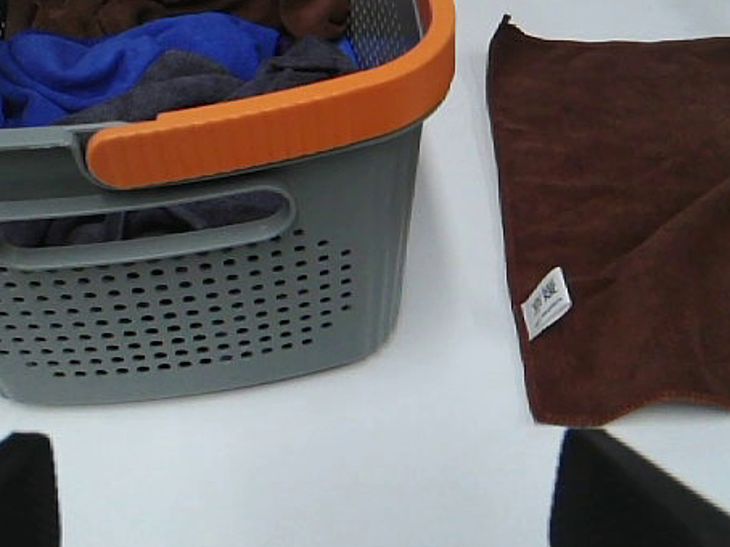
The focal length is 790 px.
Of pixel [663, 147] and pixel [221, 84], the more remote from the camera is pixel [663, 147].
The scene depth at pixel [729, 256] is 48.1cm.
From the viewpoint of this photo, pixel [179, 377] is 39.3cm away.
Comparing pixel [460, 100] with pixel [455, 544], the object at greater depth is pixel [460, 100].
The camera is separated from pixel [531, 386] by 42.1cm.
The direct distance between pixel [179, 377] and pixel [460, 100] works out to 30.8cm.
